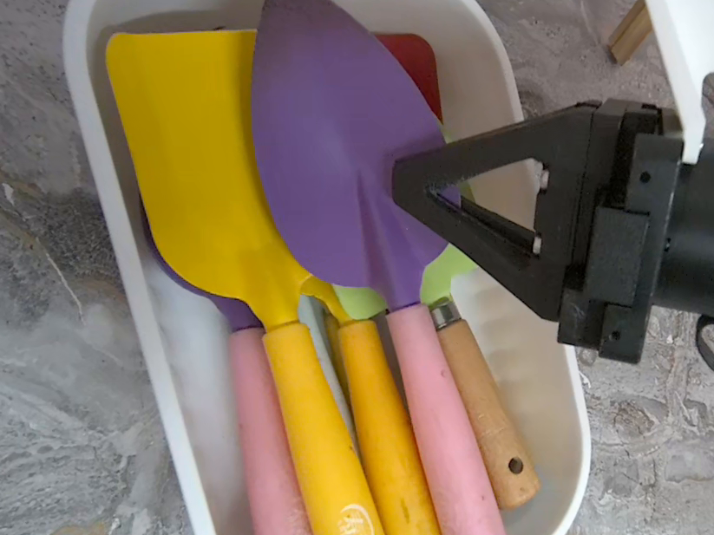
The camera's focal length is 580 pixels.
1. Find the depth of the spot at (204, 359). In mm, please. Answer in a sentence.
In camera coordinates, the spot at (204, 359) has a depth of 264 millimeters.
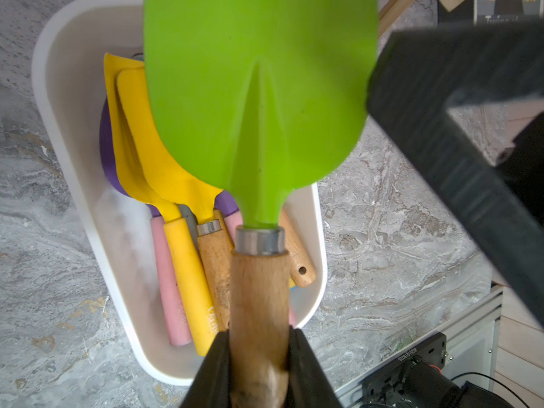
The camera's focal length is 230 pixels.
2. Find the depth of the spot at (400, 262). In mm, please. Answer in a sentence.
In camera coordinates, the spot at (400, 262) has a depth of 362 millimeters.
